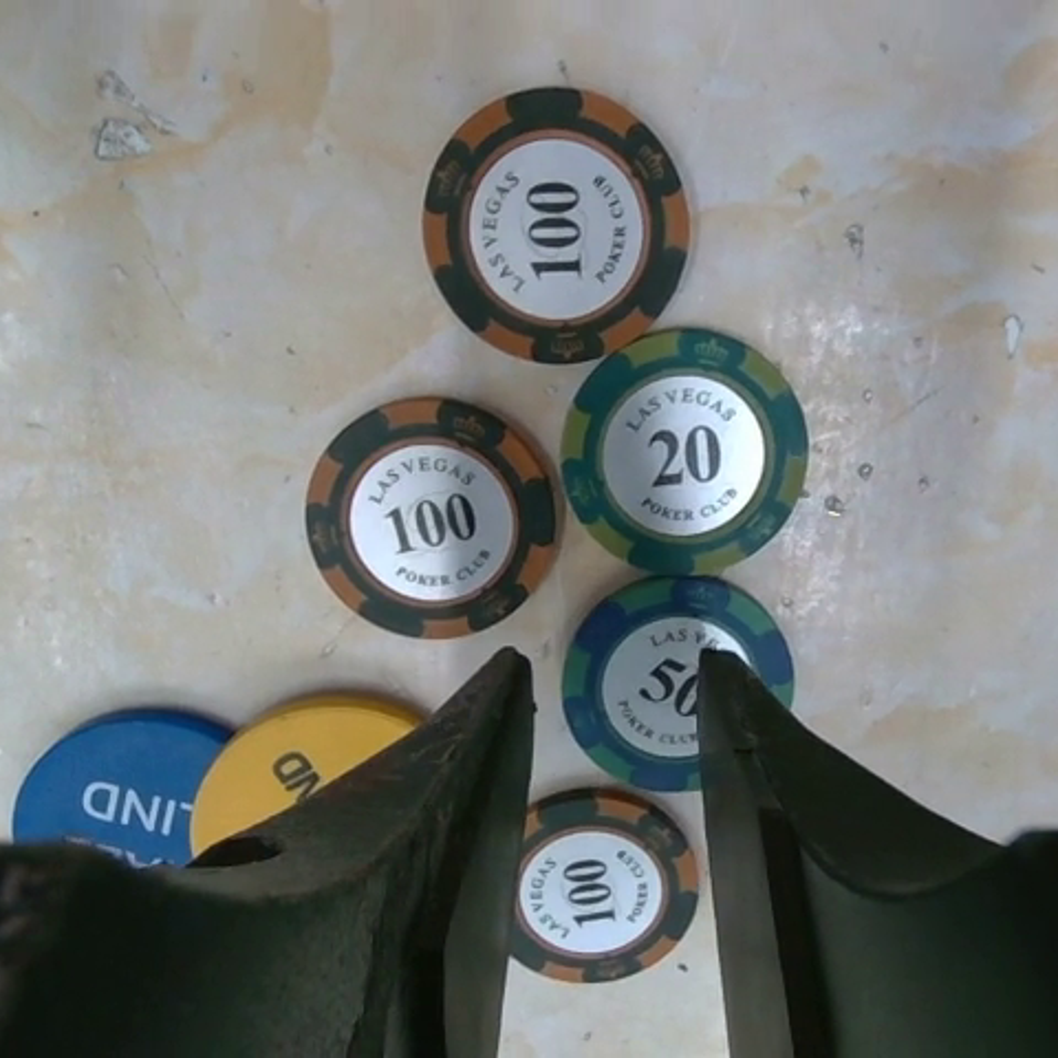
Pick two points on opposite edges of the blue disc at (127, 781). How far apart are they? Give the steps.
Real size ≈ 2.6 cm
Endpoints: (37, 762), (192, 795)
Size in pixels = √((192 − 37)² + (795 − 762)²) = 158 px
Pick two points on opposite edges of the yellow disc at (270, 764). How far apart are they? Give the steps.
Real size ≈ 3.6 cm
Endpoints: (192, 813), (378, 699)
Size in pixels = √((378 − 192)² + (813 − 699)²) = 218 px
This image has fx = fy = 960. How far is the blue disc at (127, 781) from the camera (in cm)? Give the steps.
Depth = focal length × real size / size in pixels = 960 × 2.6 / 158 = 15.8 cm
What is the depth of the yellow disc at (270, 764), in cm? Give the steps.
Depth = focal length × real size / size in pixels = 960 × 3.6 / 218 = 15.9 cm
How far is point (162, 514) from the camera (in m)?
0.153
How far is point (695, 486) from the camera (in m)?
0.156
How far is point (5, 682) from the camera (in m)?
0.159
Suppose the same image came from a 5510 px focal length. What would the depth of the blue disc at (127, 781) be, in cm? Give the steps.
Depth = focal length × real size / size in pixels = 5510 × 2.6 / 158 = 90.7 cm
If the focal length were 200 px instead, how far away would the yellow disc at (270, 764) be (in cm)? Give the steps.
Depth = focal length × real size / size in pixels = 200 × 3.6 / 218 = 3.3 cm
